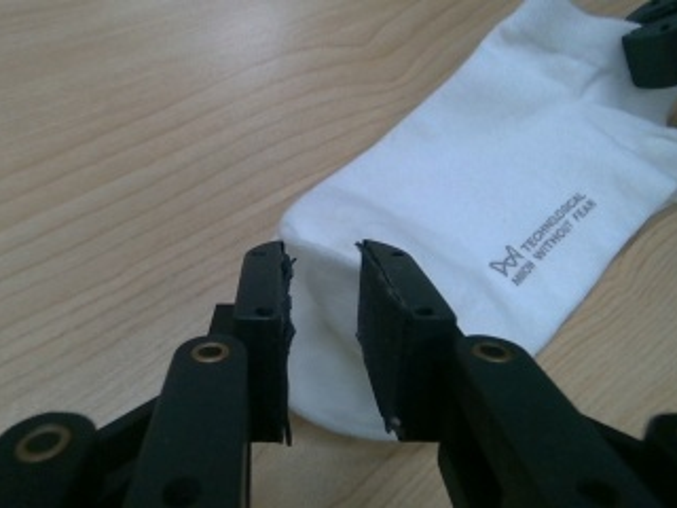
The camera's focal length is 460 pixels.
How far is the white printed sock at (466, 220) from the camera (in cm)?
14.9
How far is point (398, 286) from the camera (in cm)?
7.9
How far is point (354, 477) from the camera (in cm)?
11.4
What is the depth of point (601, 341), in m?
0.14
